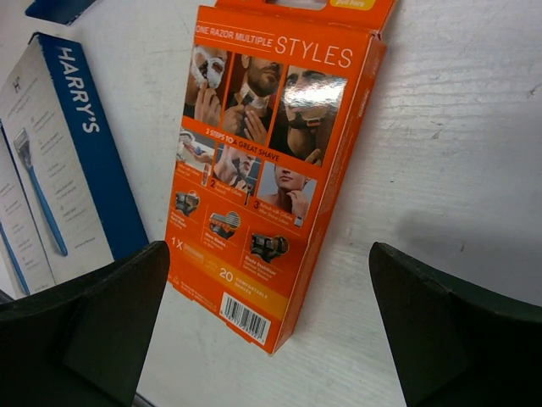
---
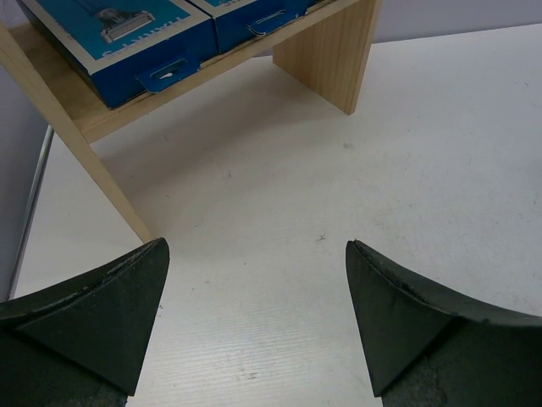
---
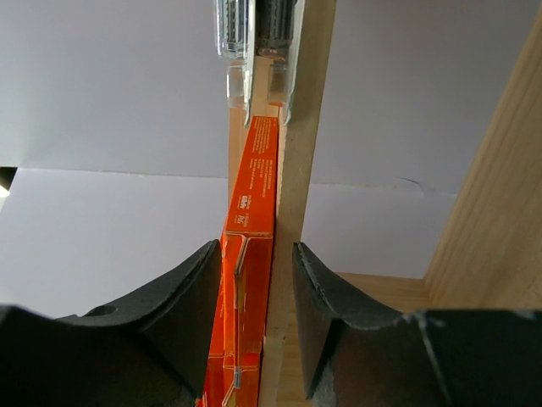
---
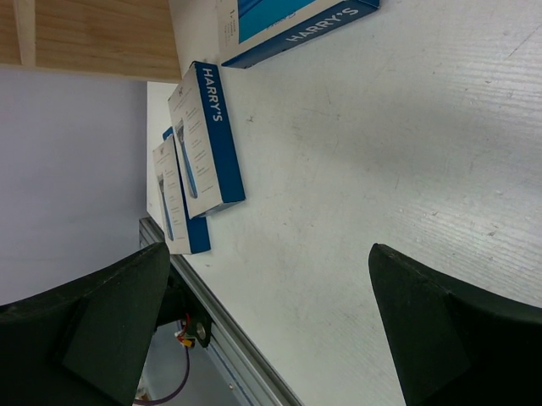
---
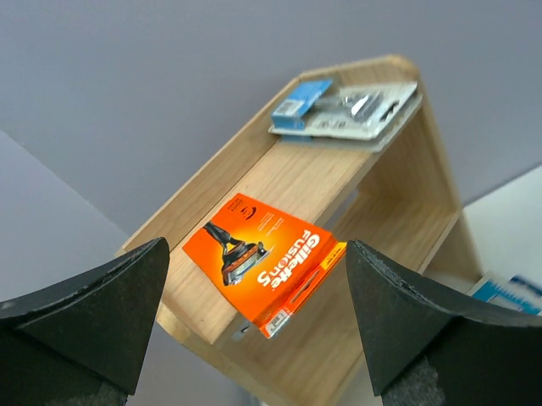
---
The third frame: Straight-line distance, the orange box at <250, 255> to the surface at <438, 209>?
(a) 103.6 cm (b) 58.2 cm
(b)
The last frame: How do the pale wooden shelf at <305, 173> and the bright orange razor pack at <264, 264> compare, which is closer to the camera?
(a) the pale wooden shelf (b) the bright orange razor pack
(b)
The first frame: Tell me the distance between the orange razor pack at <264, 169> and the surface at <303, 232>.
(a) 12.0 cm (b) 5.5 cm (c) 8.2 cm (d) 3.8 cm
(d)
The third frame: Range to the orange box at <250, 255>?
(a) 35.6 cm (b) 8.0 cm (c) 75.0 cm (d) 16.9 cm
(d)
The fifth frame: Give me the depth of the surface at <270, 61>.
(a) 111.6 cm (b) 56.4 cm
(b)
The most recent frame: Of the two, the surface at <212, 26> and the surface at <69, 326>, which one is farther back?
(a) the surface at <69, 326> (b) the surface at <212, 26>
(b)
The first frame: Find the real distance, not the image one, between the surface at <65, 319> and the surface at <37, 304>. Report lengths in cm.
0.8 cm.
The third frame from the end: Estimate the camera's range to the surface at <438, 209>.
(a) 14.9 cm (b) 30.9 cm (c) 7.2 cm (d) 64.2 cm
(d)
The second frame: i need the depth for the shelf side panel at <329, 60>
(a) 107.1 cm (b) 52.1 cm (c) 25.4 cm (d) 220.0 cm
(b)
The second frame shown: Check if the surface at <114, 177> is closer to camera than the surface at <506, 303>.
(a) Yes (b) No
(b)
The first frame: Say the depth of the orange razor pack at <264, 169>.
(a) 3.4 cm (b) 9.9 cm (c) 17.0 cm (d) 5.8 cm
(c)
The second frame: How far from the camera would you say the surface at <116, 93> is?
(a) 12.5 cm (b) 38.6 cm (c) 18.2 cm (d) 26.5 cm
(d)
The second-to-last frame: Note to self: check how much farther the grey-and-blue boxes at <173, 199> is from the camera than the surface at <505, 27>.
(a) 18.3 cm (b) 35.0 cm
(b)
